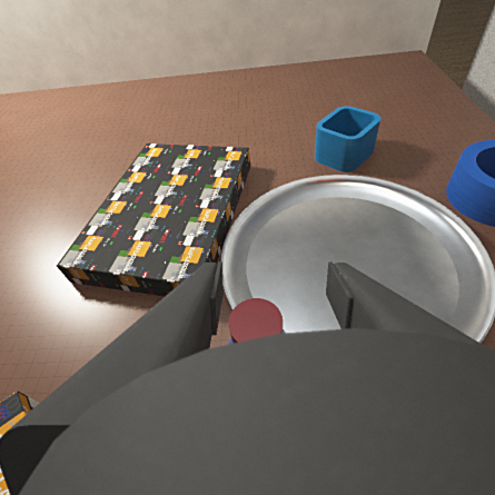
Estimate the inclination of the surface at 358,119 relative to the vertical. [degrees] Approx. 0°
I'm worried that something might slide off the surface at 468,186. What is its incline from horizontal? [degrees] Approx. 90°
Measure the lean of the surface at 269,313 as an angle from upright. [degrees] Approx. 90°
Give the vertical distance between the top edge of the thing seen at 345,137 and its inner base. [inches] Approx. 1.8 inches
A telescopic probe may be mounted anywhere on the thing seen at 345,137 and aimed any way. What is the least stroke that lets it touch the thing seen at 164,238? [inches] Approx. 3.8 inches
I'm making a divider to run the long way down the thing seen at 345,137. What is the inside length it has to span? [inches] Approx. 2.6 inches
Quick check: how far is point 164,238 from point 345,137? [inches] Approx. 10.5 inches
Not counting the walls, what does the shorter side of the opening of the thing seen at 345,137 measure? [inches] Approx. 2.1 inches
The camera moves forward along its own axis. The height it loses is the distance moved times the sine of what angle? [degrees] Approx. 49°
